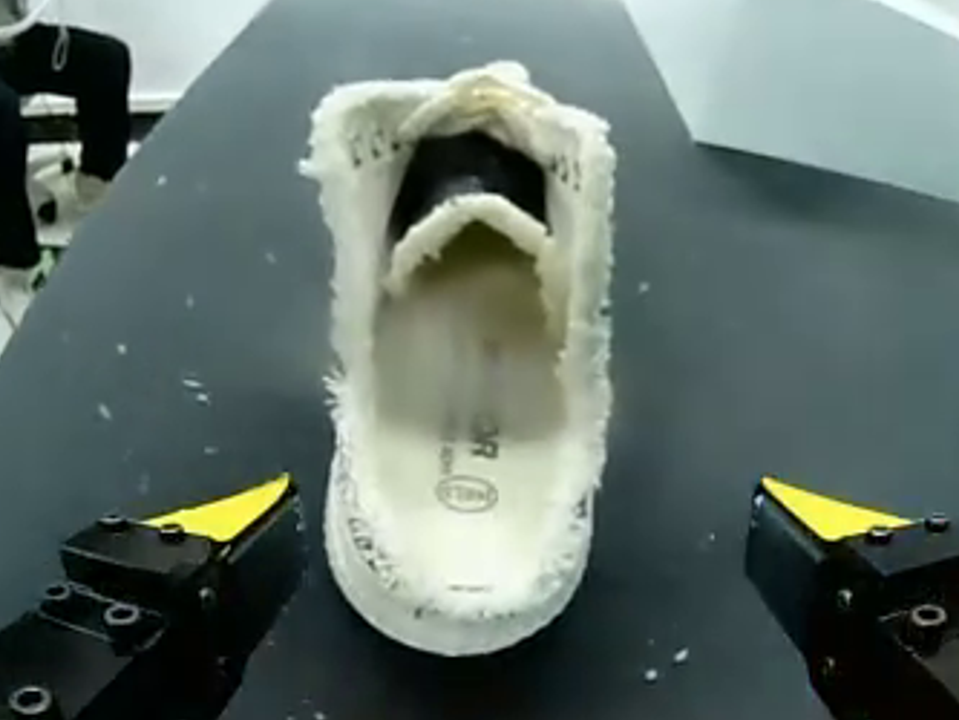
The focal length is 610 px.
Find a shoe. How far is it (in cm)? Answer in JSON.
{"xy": [404, 151], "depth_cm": 20.4}
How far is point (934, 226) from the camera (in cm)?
40.1
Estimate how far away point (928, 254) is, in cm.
36.4
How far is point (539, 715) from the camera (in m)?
0.137
